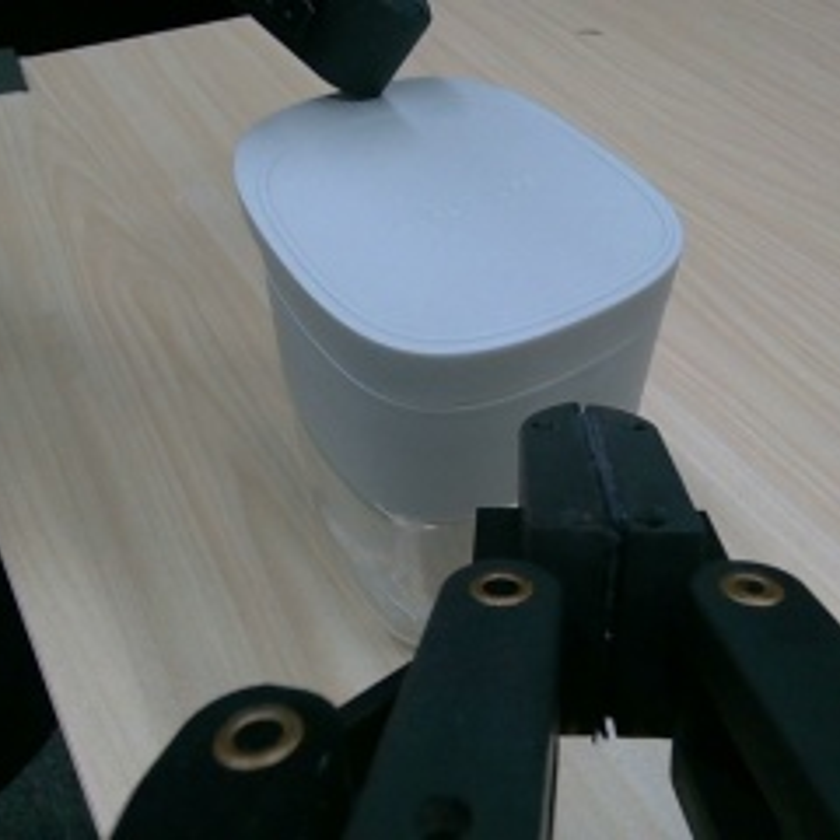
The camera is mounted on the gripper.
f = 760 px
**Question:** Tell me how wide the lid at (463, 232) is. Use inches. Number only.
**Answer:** 3.0

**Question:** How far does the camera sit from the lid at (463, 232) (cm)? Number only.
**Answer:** 14.0

